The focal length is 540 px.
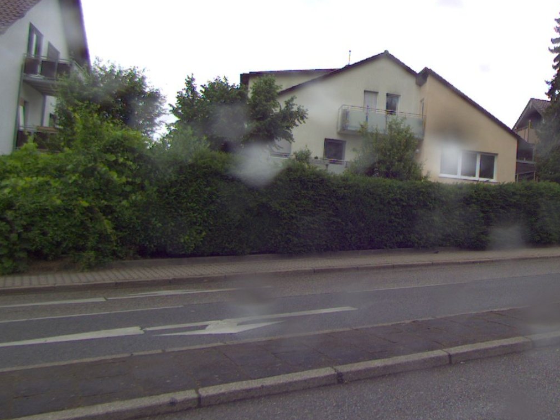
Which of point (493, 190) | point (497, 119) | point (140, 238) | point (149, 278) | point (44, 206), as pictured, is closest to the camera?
point (149, 278)

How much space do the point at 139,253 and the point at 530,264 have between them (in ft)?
32.0

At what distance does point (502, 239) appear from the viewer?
60.4 ft

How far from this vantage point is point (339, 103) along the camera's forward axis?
94.8 feet

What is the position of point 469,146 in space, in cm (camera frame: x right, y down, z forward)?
(1014, -325, 2808)

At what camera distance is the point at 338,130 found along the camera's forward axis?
28.9 meters

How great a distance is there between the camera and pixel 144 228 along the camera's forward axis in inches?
534

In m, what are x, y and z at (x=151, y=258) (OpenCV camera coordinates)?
(-3.03, 1.12, 13.80)

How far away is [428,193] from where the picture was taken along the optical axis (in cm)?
1701

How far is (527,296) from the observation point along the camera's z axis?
27.8 ft

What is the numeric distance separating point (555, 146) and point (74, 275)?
88.1 feet

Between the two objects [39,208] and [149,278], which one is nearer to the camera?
[149,278]

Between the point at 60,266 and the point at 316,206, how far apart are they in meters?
6.43

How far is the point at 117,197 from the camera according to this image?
13418mm

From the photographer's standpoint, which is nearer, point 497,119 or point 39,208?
point 39,208

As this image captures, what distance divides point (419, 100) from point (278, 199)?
1698 cm

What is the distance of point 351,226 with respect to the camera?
15.8 m

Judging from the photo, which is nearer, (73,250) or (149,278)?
(149,278)

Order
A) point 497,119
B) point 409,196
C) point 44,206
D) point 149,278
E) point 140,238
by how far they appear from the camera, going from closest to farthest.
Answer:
point 149,278, point 44,206, point 140,238, point 409,196, point 497,119

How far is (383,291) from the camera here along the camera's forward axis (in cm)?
1648

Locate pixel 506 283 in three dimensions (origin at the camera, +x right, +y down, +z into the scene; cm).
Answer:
(431, 135, 993)

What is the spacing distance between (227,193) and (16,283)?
16.7ft

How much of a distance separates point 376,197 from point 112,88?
841cm
